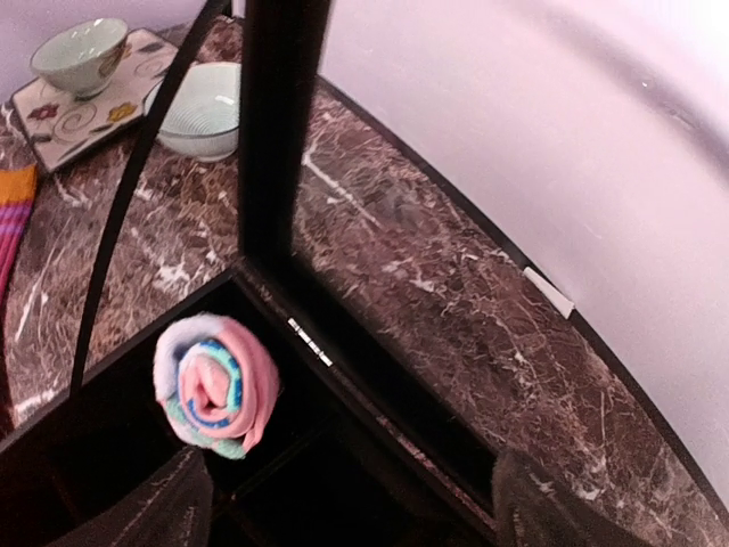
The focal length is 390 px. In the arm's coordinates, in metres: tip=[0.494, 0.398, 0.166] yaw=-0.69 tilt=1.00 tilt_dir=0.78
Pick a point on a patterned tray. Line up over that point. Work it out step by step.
Patterned tray: pixel (62, 125)
Going straight down, the gripper lands at: (322, 481)
Gap right in the image ≈ -0.298 m
Gap up in the image ≈ 0.298 m
Image right, in the arm's axes = (cos(yaw), sin(yaw)) = (cos(-0.69), sin(-0.69)) = (0.771, -0.637)
Image up, in the arm's axes = (-sin(yaw), cos(yaw)) = (0.637, 0.771)
Move = gap right × image right + gap up × image up = -0.298 × (0.771, -0.637) + 0.298 × (0.637, 0.771) = (-0.040, 0.420) m
Target = tip + move = (0.494, 0.398) + (-0.040, 0.420) = (0.454, 0.818) m
Distance to move = √((-0.040)² + 0.420²) = 0.422 m
Lined up already (within 0.02 m)? 0.422 ≥ 0.02, so no
